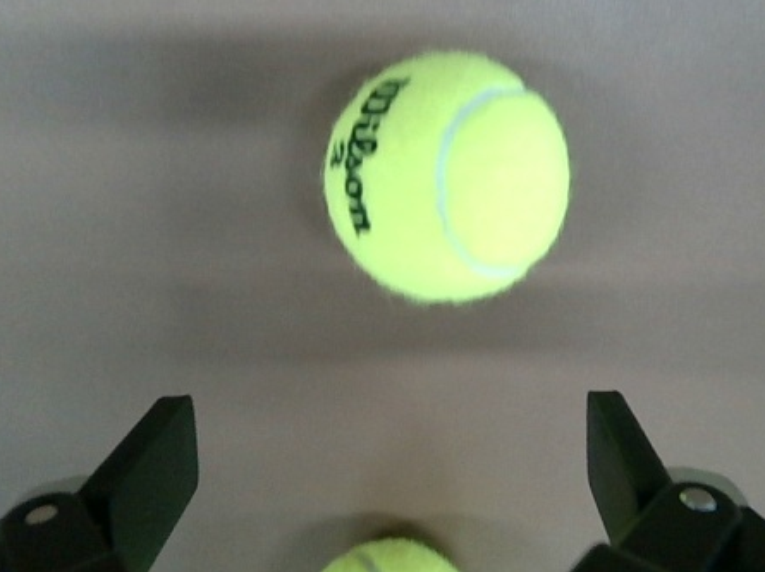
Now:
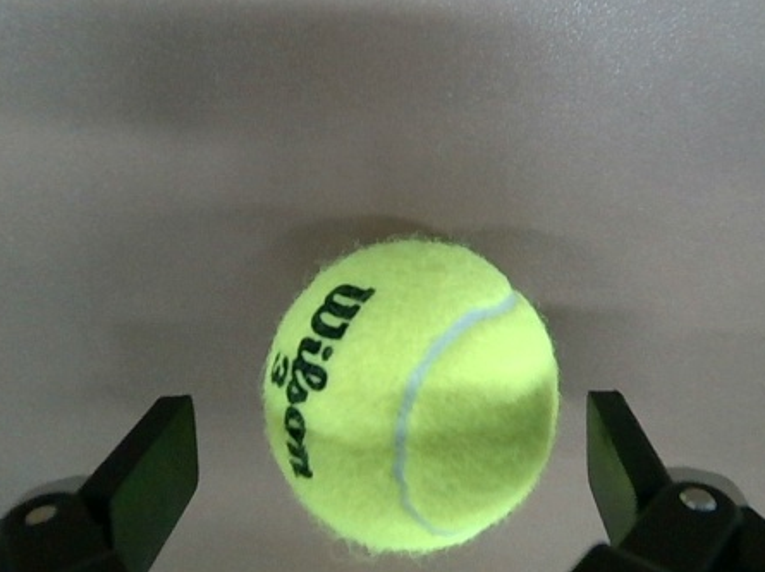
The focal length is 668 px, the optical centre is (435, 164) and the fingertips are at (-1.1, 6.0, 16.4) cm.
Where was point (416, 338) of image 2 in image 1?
[447, 104]
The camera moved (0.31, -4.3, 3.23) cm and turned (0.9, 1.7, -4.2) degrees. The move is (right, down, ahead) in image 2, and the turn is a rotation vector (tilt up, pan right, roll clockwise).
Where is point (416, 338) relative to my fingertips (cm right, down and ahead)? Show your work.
Same point in image 1: (447, 104)
Lens distortion: small
Corrected for the turn = (447, 104) rotated by (-0.9, -1.7, 4.2) degrees = (431, 115)
Disparity in y = 115 - 338 = -223 px
Pixels from centre = 115 - 164 = -49 px
Depth = (focal length * move down - pixels from centre * move ahead) / disparity = (668 * (-4.3) - (-49) * 3.23) / (-223) = (-2872.4 - (-158.27)) / (-223) = -2714.13 / (-223) = 12.2 cm
Right of the camera = (x - centre x) * depth / focal length = (416 - 435) * 12.2 / 668 = -0.3 cm
Down from the camera = (y - centre y) * depth / focal length = (338 - 164) * 12.2 / 668 = 3.2 cm
Offset = (right, down, depth) - fingertips = (-0.3, 3.2, 12.2) - (-1.1, 6.0, 16.4) = (0.8, -2.8, -4.2) cm
Between the fingers? no
